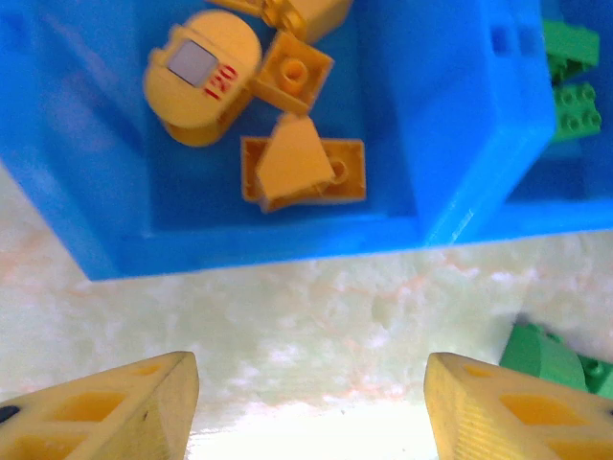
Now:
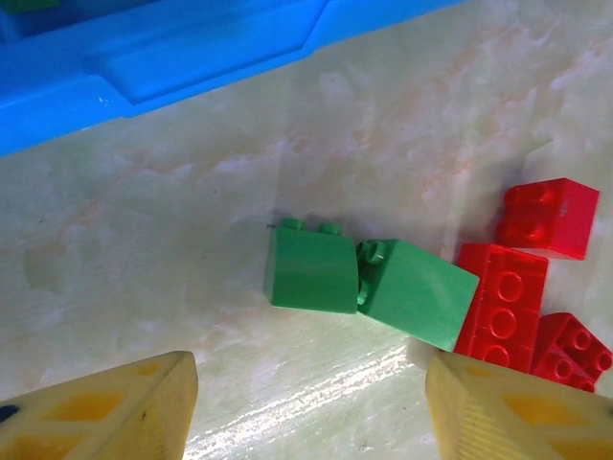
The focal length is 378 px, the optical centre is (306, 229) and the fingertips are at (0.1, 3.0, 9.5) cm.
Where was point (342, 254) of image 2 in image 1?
[567, 360]
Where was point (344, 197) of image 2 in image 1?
[561, 318]
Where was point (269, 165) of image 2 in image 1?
[522, 283]
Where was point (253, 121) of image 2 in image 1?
[519, 253]
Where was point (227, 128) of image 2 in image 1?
[504, 253]
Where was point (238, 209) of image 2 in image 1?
[497, 307]
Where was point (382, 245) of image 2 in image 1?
[601, 365]
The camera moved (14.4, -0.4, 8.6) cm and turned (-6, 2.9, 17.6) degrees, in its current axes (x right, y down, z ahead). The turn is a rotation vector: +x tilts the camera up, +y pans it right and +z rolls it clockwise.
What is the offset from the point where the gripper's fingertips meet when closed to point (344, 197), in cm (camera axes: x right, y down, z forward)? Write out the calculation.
Same point in image 1: (561, 318)
Lens distortion: small
With the camera's turn undone = (561, 318) rotated by (6, -2.9, -17.6) degrees = (541, 201)
Shift in x = 541 - 344 = 197 px
Pixels from centre = 541 - 306 = 235 px
Depth = (focal length * move right - pixels from centre * move ahead) / shift = (378 * 14.4 - 235 * 8.6) / 197 = (5443.2 - 2021) / 197 = 3422.2 / 197 = 17.4 cm
Right of the camera = (x - centre x) * depth / focal length = (344 - 306) * 17.4 / 378 = 1.7 cm
Down from the camera = (y - centre y) * depth / focal length = (197 - 229) * 17.4 / 378 = -1.5 cm
From the fingertips = (right, down, depth) - fingertips = (1.7, -1.5, 17.4) - (0.1, 3.0, 9.5) = (1.6, -4.5, 7.9) cm
Would closing now pinch that exact spot? no
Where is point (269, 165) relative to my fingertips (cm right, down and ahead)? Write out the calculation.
Same point in image 1: (522, 283)
Lens distortion: small
With the camera's turn undone = (522, 283) rotated by (6, -2.9, -17.6) degrees = (498, 180)
Shift in x = 498 - 269 = 229 px
Pixels from centre = 498 - 306 = 192 px
Depth = (focal length * move right - pixels from centre * move ahead) / shift = (378 * 14.4 - 192 * 8.6) / 229 = (5443.2 - 1651.2) / 229 = 3792 / 229 = 16.6 cm
Right of the camera = (x - centre x) * depth / focal length = (269 - 306) * 16.6 / 378 = -1.6 cm
Down from the camera = (y - centre y) * depth / focal length = (165 - 229) * 16.6 / 378 = -2.8 cm
From the fingertips = (right, down, depth) - fingertips = (-1.6, -2.8, 16.6) - (0.1, 3.0, 9.5) = (-1.7, -5.8, 7.1) cm
Would closing now pinch that exact spot? no
